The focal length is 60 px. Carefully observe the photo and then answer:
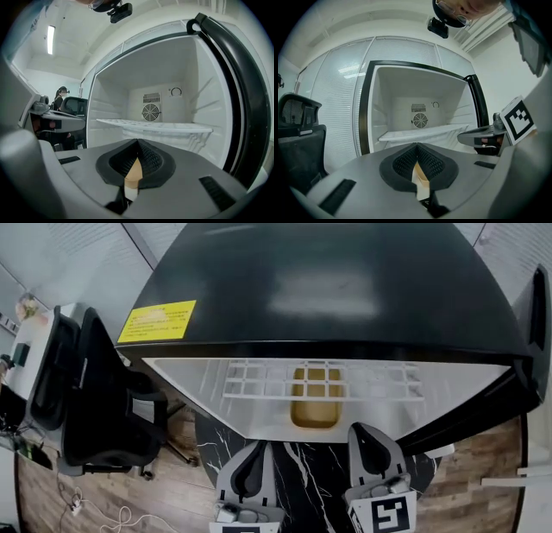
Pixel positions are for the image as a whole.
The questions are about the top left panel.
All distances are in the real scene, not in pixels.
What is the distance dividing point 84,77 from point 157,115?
132.55 inches

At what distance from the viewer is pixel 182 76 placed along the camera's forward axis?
20.8cm

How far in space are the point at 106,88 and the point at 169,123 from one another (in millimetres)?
331

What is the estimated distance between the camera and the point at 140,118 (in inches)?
13.15

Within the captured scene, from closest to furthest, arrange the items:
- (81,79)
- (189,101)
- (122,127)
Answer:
(189,101) < (122,127) < (81,79)

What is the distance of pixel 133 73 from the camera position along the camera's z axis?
237 mm

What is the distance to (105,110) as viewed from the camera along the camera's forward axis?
290 millimetres

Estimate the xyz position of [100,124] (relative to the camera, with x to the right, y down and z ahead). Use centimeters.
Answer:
(-16.5, 6.9, 26.2)

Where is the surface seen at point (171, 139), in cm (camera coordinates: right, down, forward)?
(14.3, 13.1, 23.7)

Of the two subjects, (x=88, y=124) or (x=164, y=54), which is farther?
(x=88, y=124)

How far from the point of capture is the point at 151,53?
141 millimetres

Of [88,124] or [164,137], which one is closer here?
[88,124]

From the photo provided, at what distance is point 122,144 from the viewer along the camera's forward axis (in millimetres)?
82

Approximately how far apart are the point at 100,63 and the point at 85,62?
2.590m

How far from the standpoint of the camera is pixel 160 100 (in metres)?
0.292

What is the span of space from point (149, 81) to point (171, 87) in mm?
109

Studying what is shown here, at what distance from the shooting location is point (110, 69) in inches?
8.29
